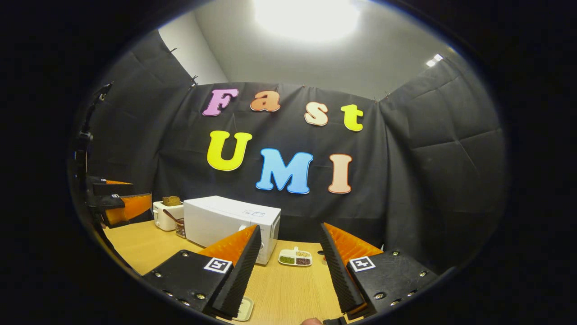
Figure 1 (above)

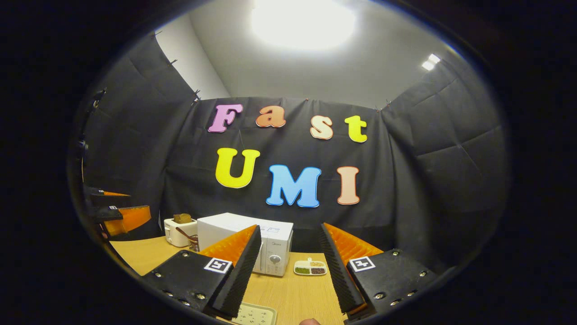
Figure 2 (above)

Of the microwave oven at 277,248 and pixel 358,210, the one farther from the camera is pixel 358,210.
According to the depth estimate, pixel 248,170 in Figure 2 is ninety-seven centimetres from the camera.
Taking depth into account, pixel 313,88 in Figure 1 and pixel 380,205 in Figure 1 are one hundred twenty centimetres apart.
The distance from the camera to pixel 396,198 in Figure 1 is sixty-nine centimetres.
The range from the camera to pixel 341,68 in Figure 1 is one hundred seventy-two centimetres.
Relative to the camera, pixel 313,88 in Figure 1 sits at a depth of one hundred eleven centimetres.
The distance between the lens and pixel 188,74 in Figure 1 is one hundred two centimetres.
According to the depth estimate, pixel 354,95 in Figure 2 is two hundred thirteen centimetres from the camera.
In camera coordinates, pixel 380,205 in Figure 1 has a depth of eighty-one centimetres.
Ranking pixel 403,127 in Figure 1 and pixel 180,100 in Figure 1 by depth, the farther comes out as pixel 180,100 in Figure 1.
